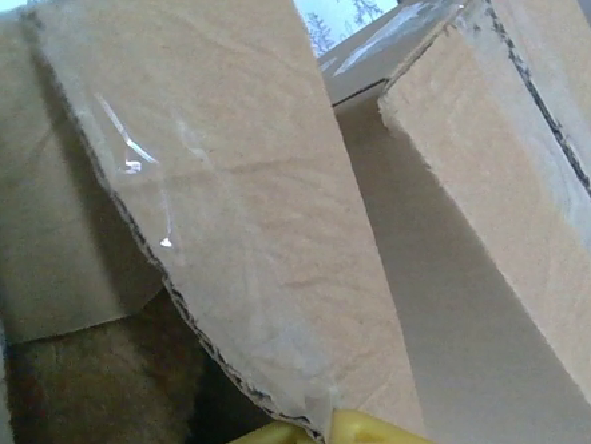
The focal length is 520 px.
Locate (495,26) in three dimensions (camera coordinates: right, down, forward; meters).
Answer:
(0.073, -0.071, 0.188)

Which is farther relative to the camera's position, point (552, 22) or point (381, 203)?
point (552, 22)

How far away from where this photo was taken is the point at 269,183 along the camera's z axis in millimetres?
94

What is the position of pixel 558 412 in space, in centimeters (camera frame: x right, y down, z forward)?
(11.1, 8.0, 21.1)

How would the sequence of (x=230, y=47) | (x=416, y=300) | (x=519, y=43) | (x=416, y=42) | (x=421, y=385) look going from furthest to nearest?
1. (x=421, y=385)
2. (x=416, y=300)
3. (x=519, y=43)
4. (x=416, y=42)
5. (x=230, y=47)

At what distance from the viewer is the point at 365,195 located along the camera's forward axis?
18.9cm

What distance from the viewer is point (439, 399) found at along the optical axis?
0.902ft

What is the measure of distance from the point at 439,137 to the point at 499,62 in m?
0.048

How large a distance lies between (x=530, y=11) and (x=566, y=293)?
0.110 m

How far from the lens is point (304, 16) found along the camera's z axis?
360 mm

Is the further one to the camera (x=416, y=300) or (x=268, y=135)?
(x=416, y=300)

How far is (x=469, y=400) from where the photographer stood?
25.4 cm

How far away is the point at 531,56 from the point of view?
199mm

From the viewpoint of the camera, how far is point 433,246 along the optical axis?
0.607ft

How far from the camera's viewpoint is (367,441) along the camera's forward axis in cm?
7.7

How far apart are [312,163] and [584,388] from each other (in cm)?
15.9

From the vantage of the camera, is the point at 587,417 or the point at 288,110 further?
the point at 587,417

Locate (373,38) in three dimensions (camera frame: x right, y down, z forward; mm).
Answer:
(36, -84, 239)

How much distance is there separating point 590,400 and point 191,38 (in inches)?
7.67

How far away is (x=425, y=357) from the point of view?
25.0 cm

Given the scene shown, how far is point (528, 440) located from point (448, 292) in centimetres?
11.0

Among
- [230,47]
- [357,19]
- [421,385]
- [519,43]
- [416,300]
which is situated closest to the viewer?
[230,47]
